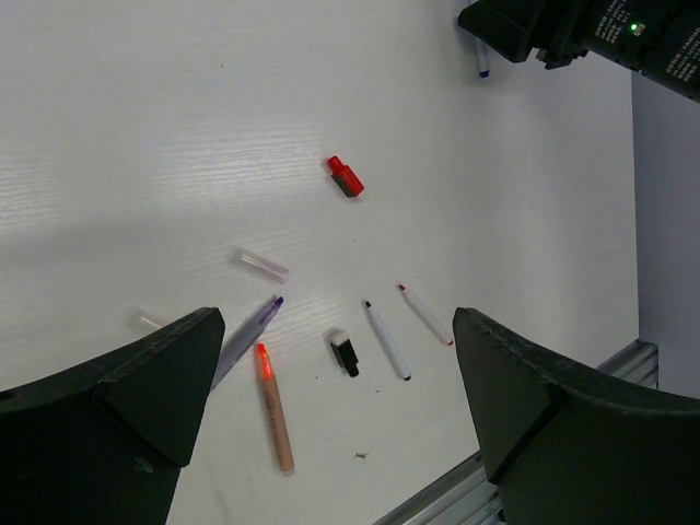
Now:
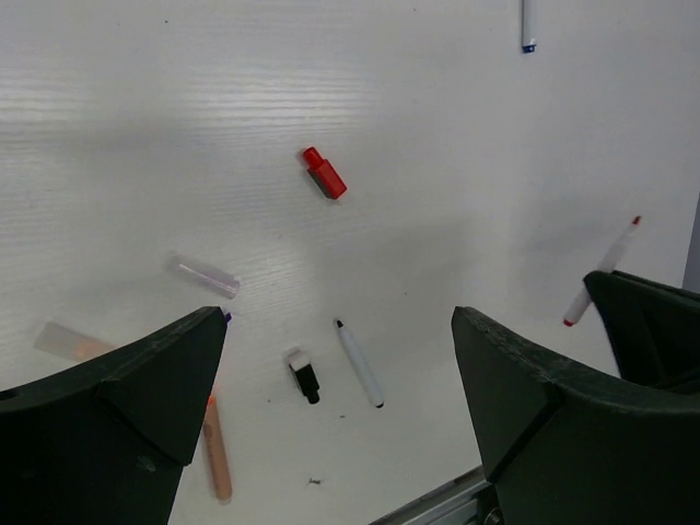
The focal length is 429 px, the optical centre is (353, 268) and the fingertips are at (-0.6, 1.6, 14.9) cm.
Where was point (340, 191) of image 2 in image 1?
[359, 190]
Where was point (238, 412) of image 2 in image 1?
[293, 388]
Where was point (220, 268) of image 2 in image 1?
[272, 257]
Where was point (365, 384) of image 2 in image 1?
[393, 359]
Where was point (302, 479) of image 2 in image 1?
[349, 453]
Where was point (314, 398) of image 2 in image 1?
[354, 372]
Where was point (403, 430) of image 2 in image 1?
[429, 402]
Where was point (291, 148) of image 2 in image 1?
[317, 158]
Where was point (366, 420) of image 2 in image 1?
[398, 393]
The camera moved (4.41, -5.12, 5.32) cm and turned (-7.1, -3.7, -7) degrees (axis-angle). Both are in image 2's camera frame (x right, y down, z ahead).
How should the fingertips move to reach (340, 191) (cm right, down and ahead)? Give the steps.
Match in image 1: (359, 190)
Lens distortion: small
With the camera's turn undone = (359, 190) rotated by (7.1, 3.7, 7) degrees = (400, 136)
Shift in x = 400 - 340 = 60 px
Pixels from centre = 400 - 353 = 47 px
Depth = (focal length * move right - pixels from centre * move ahead) / shift = (429 * 4.41 - 47 * 5.32) / 60 = (1891.89 - 250.04) / 60 = 1641.85 / 60 = 27.4 cm
Right of the camera = (x - centre x) * depth / focal length = (340 - 353) * 27.4 / 429 = -0.8 cm
Down from the camera = (y - centre y) * depth / focal length = (191 - 268) * 27.4 / 429 = -4.9 cm
From the fingertips = (right, down, depth) - fingertips = (-0.8, -4.9, 27.4) - (-0.6, 1.6, 14.9) = (-0.2, -6.5, 12.5) cm
Between the fingers? no
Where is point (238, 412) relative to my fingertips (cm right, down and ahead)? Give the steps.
Match in image 1: (293, 388)
Lens distortion: small
With the camera's turn undone = (293, 388) rotated by (7.1, 3.7, 7) degrees = (312, 326)
Shift in y = 326 - 412 = -86 px
Pixels from centre = 326 - 268 = 58 px
Depth = (focal length * move down - pixels from centre * move ahead) / shift = (429 * (-5.12) - 58 * 5.32) / (-86) = (-2196.48 - 308.56) / (-86) = -2505.04 / (-86) = 29.1 cm
Right of the camera = (x - centre x) * depth / focal length = (238 - 353) * 29.1 / 429 = -7.8 cm
Down from the camera = (y - centre y) * depth / focal length = (412 - 268) * 29.1 / 429 = 9.8 cm
From the fingertips = (right, down, depth) - fingertips = (-7.8, 9.8, 29.1) - (-0.6, 1.6, 14.9) = (-7.2, 8.2, 14.2) cm
Between the fingers? no
